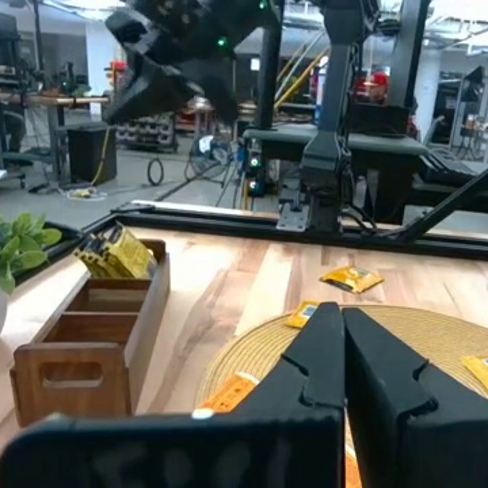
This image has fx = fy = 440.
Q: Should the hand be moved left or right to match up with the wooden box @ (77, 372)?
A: Left.
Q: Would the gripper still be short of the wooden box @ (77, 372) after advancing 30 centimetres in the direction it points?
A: No.
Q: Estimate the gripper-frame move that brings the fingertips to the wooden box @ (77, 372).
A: Left 17.8 centimetres, then down 13.9 centimetres, then forward 17.2 centimetres.
